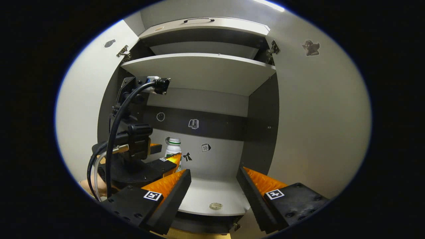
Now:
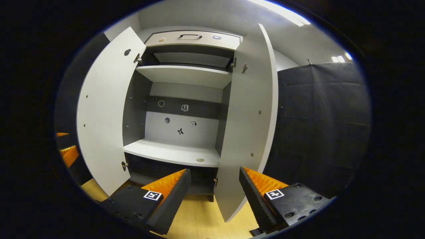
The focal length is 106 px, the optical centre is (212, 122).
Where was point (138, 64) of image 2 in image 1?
[125, 59]
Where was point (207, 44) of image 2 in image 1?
[223, 27]
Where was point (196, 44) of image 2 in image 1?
[207, 26]
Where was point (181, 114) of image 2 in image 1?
[189, 133]
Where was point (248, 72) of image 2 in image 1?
[323, 53]
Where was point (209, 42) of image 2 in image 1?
[225, 25]
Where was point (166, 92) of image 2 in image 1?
[167, 101]
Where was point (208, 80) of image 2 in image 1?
[230, 80]
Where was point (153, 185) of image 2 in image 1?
on the gripper
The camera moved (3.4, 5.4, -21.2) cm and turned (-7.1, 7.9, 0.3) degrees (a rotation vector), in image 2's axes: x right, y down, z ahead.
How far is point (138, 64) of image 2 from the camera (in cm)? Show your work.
Same point in image 1: (125, 59)
Lens distortion: too large to triangulate
Depth ≈ 35.2 cm
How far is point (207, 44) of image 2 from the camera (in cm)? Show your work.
Same point in image 1: (223, 27)
Lens distortion: too large to triangulate
Depth ≈ 36.8 cm
